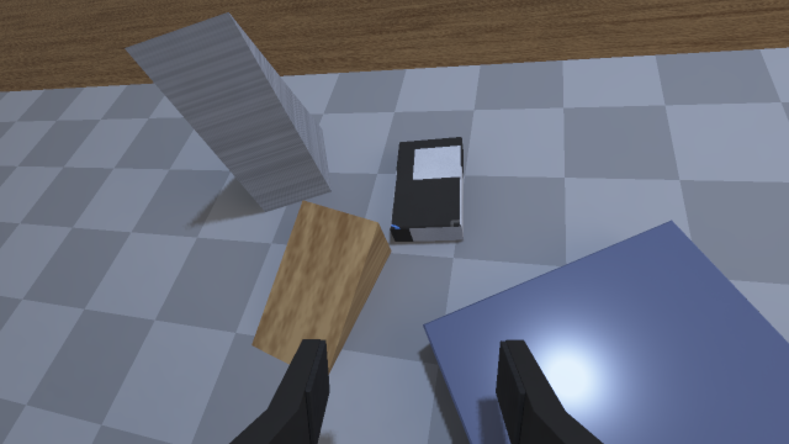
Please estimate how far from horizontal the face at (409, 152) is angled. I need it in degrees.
0 deg
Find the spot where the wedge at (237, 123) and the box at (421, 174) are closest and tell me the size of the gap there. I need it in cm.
4.5 centimetres
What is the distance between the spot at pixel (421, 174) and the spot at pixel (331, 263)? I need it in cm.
7.0 centimetres
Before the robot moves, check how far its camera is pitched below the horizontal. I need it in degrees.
55 deg
